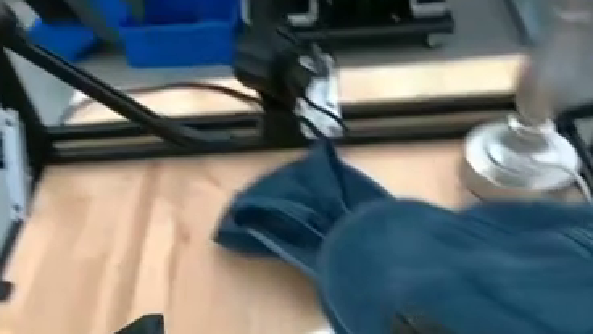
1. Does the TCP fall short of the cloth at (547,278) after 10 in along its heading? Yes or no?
No
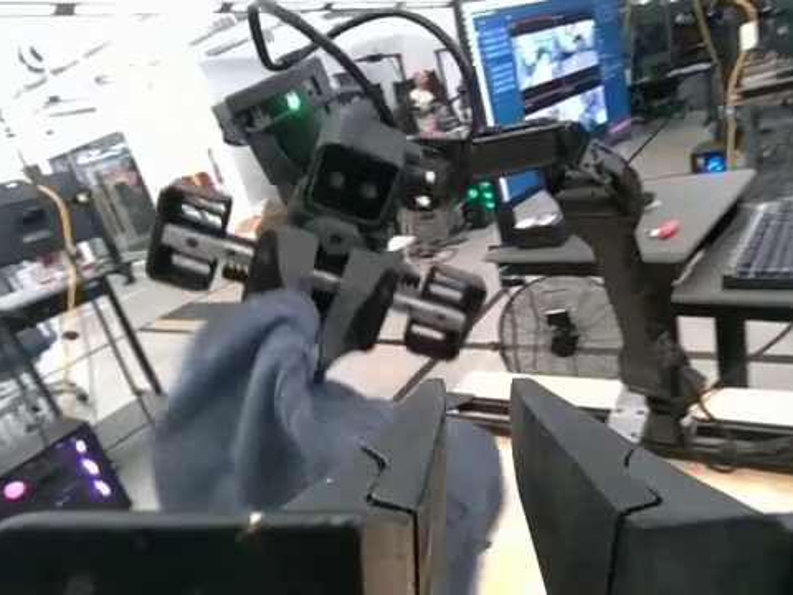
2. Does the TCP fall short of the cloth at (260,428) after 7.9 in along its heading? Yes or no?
No
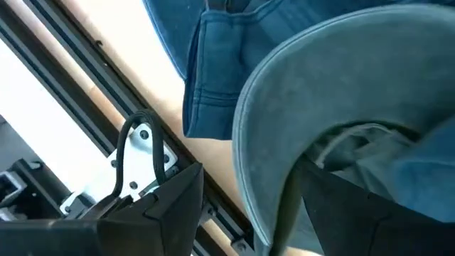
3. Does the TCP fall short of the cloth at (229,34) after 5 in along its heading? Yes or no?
No
